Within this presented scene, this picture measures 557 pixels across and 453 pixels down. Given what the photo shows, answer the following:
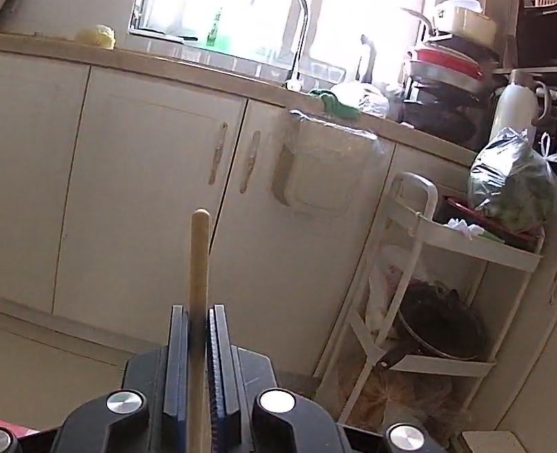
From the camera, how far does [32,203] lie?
927 millimetres

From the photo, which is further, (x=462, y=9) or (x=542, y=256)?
(x=462, y=9)

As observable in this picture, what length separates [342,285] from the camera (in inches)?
42.58

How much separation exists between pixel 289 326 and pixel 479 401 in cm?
55.9

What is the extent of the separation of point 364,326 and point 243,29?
110.9 centimetres

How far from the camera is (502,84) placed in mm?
1178

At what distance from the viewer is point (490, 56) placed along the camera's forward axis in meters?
1.242

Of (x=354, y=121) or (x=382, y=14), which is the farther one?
(x=382, y=14)

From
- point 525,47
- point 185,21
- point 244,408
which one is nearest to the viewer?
point 244,408

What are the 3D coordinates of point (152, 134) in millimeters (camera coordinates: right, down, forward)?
(-285, -212, 921)

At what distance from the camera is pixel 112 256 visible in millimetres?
993

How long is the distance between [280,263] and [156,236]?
1.014ft

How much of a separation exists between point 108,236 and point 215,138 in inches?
14.00

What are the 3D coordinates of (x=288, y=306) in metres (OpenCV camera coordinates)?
(0.028, 0.205, 1.078)

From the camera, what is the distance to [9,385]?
0.803 meters

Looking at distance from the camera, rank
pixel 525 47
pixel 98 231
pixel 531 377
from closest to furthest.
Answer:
1. pixel 531 377
2. pixel 98 231
3. pixel 525 47

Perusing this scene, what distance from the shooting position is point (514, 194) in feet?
2.465

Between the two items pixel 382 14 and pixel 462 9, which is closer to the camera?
pixel 462 9

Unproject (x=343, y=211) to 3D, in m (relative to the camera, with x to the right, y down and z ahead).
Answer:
(0.143, -0.032, 0.925)

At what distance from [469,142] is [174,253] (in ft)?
3.330

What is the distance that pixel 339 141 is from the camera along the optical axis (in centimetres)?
83.1

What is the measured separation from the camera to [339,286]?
3.544ft

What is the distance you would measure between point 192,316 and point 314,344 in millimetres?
1062
